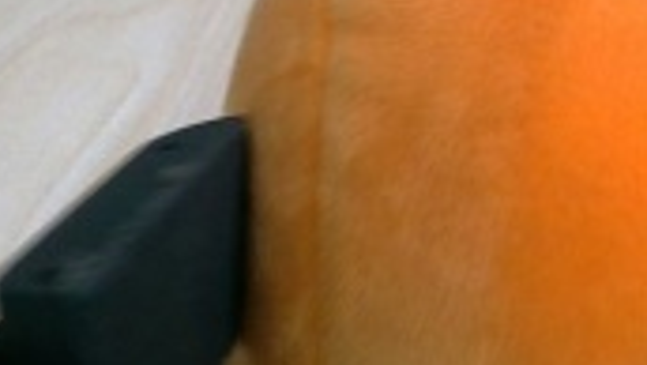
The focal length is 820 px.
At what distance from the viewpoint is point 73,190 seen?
0.652 ft

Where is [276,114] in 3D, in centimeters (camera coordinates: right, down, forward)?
(-0.5, -0.7, 9.0)

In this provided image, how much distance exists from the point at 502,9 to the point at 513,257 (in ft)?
0.097

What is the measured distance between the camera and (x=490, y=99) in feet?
0.298

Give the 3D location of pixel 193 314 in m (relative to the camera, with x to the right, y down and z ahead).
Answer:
(-0.011, 0.012, 0.080)

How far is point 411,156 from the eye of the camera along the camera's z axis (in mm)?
84

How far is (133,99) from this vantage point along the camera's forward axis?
0.690 feet

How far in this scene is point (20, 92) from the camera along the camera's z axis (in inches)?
8.30

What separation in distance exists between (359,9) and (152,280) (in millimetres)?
37

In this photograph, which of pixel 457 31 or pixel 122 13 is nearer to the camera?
pixel 457 31

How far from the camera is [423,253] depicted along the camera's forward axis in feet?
0.264

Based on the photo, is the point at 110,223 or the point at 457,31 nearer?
the point at 110,223

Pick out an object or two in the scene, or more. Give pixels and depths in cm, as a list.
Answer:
- plush ball [562,178]: 8.3 cm

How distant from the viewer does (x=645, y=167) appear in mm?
80

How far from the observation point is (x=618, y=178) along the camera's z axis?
8.2 centimetres

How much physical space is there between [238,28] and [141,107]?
0.033 m

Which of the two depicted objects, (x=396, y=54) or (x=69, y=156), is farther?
(x=69, y=156)

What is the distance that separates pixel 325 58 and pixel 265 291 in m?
0.025
